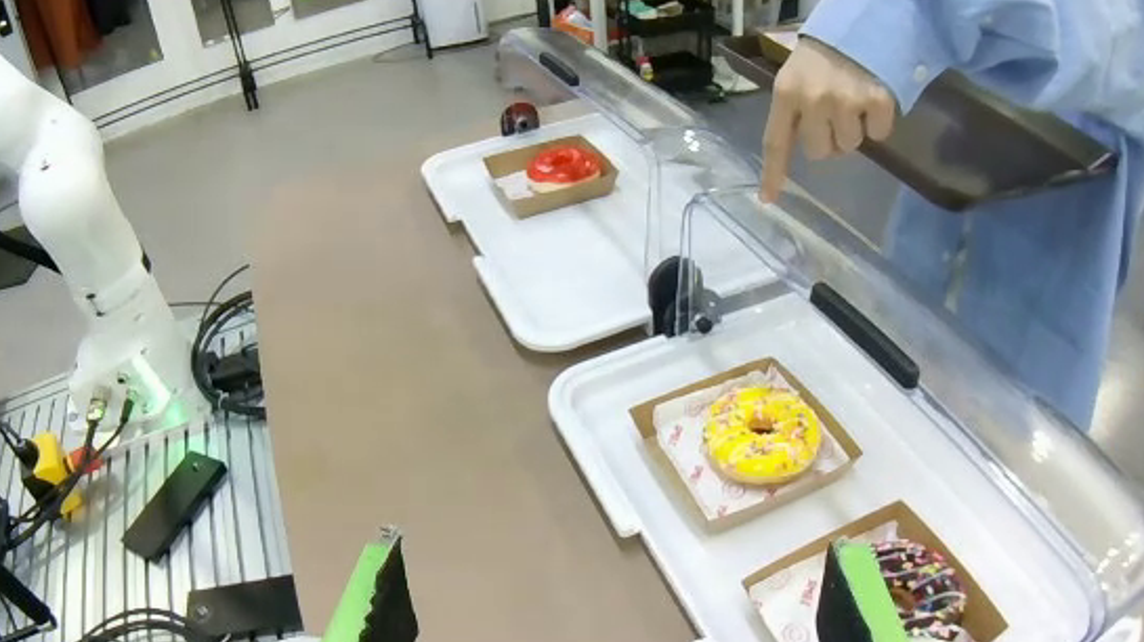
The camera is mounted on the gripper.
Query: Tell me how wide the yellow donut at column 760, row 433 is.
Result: ~92 mm
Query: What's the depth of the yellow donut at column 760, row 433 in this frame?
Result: ~604 mm
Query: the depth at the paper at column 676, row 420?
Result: ~629 mm
